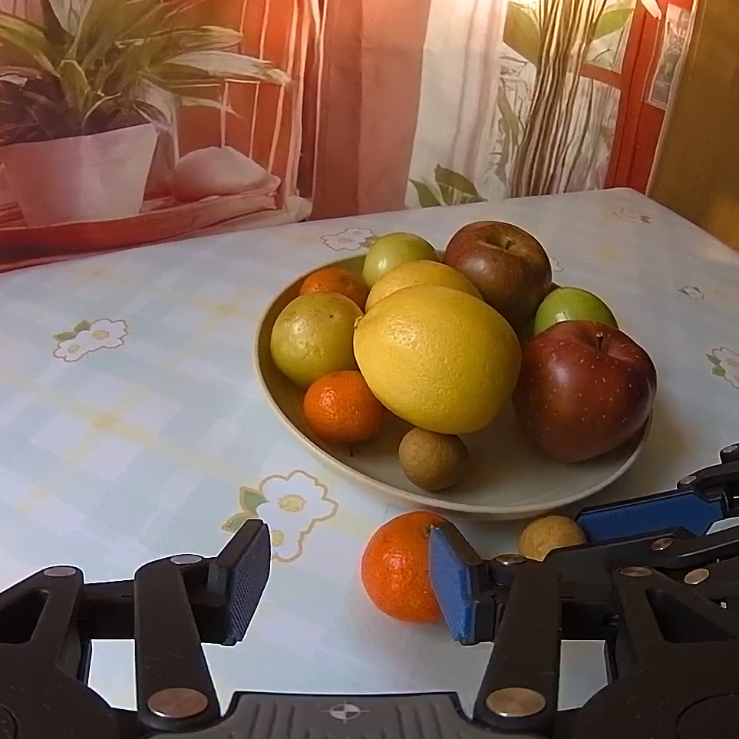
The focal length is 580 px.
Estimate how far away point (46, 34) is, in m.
0.338
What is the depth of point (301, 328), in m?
0.247
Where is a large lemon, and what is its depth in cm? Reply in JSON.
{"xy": [436, 354], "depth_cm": 19.8}
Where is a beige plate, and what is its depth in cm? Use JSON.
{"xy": [513, 480], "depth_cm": 24.0}
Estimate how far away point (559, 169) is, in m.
0.623
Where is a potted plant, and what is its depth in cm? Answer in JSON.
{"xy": [74, 95], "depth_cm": 38.3}
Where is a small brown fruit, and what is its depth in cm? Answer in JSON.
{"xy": [432, 462], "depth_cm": 22.1}
